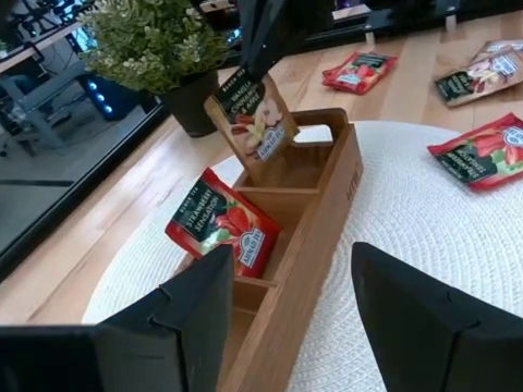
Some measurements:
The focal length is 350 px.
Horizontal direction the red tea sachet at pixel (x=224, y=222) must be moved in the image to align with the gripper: right.
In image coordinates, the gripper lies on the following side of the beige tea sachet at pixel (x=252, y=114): right.
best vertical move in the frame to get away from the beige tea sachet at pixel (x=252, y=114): down
